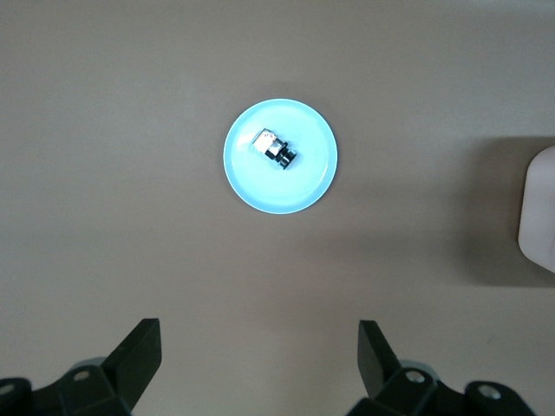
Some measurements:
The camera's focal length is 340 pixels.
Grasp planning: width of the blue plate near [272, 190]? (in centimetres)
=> about 18.5 cm
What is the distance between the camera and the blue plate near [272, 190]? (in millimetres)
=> about 570 mm
